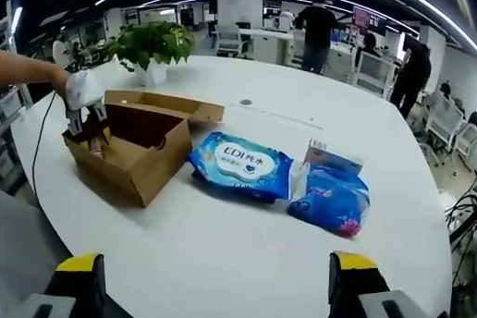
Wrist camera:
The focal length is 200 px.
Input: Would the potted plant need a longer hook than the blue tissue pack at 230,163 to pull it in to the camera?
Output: yes
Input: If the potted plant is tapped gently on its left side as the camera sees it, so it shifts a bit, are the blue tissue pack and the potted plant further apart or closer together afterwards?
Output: closer together
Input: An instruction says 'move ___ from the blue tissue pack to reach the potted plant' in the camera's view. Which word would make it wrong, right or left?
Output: right
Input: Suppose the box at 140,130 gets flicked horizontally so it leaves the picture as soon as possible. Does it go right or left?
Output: left
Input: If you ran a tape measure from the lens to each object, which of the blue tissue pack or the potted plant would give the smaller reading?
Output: the blue tissue pack
